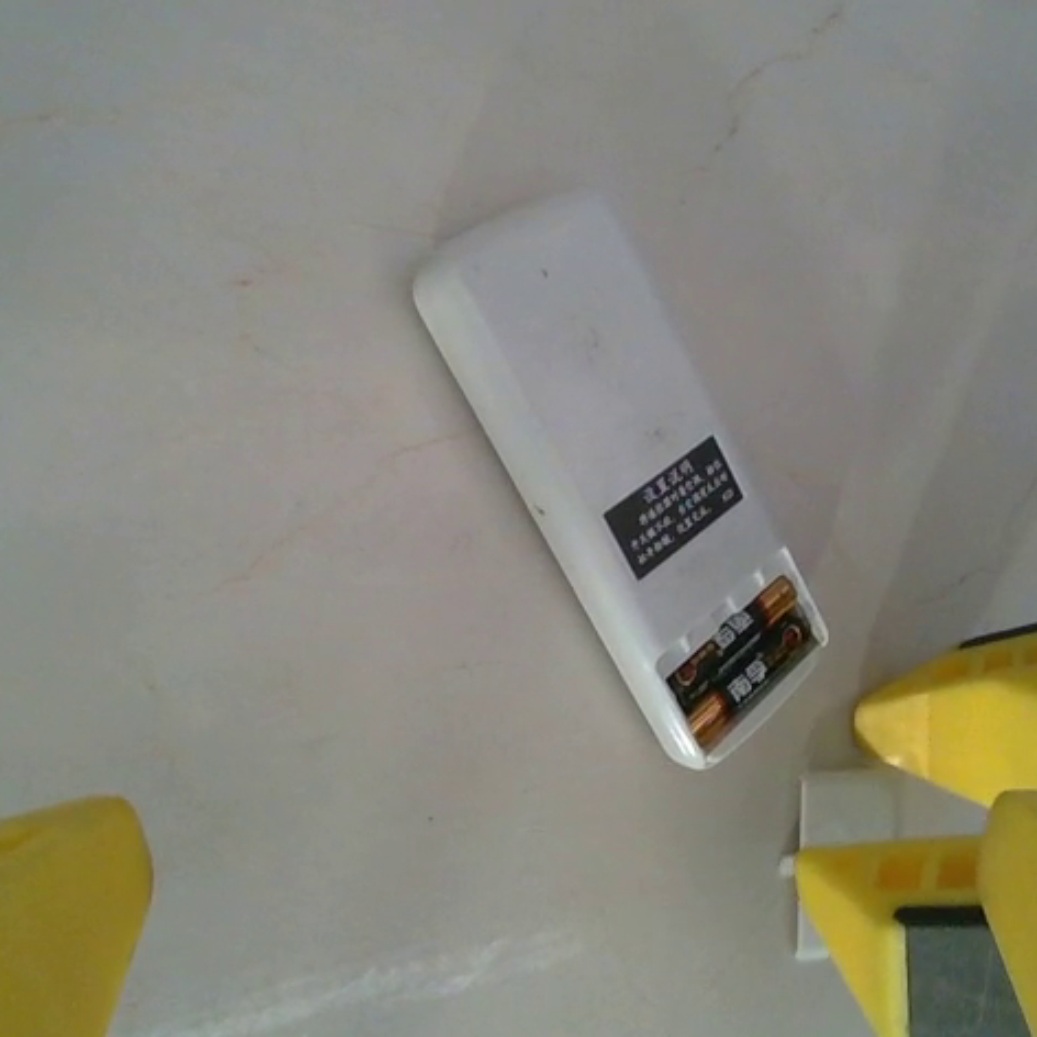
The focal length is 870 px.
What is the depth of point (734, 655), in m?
0.20
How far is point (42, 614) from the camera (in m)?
0.15
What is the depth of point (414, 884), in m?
0.18
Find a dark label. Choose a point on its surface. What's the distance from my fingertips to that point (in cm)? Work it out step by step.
Where the fingertips would meet: at (562, 838), depth ≈ 9.4 cm
Dark label: at (686, 497), depth ≈ 19.7 cm
Forward = object depth - fingertip depth = 19.7 - 9.4 = 10.3 cm
Right of the fingertips ≈ 3.0 cm
Down from the fingertips ≈ -3.9 cm
Straight-line distance = √(forward² + right² + down²) = √(10.3² + 3.0² + (-3.9)²) = 11.4 cm
